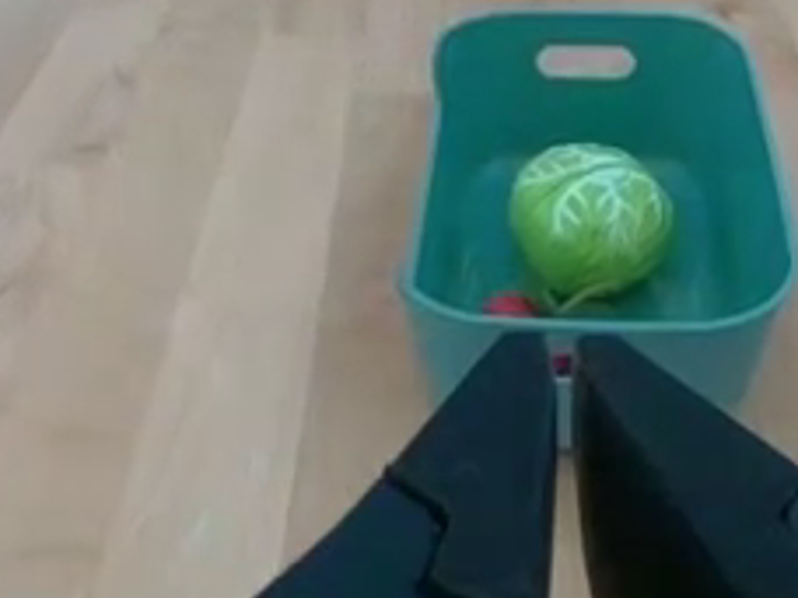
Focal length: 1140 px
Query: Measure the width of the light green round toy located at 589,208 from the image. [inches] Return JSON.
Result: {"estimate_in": 1.7}
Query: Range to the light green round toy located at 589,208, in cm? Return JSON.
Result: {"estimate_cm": 32.6}
